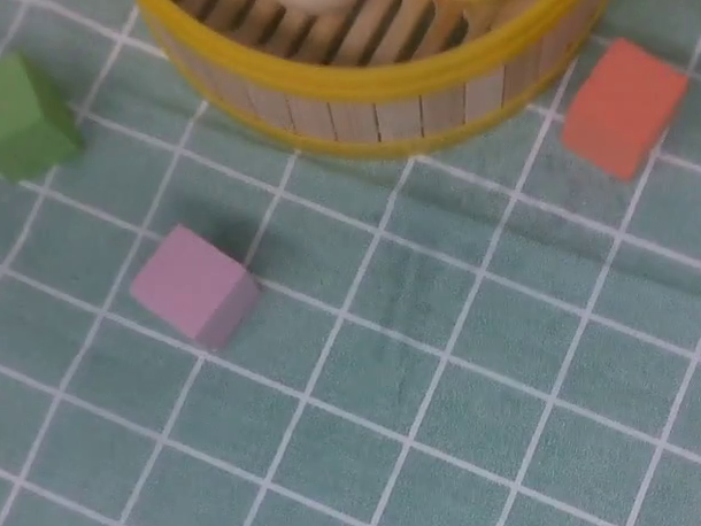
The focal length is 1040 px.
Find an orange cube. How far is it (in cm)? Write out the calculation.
Location: (629, 99)
Edge pixels: (590, 161), (653, 58)
Size in the image = sqrt((653 - 590)^2 + (161 - 58)^2) = 121 px
Real size: about 4.8 cm
Distance from the camera = focal length * real size / size in the image = 1040 * 4.8 / 121 = 41.3 cm
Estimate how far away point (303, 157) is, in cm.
47.4
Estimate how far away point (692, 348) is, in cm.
44.2
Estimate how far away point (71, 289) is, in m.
0.484
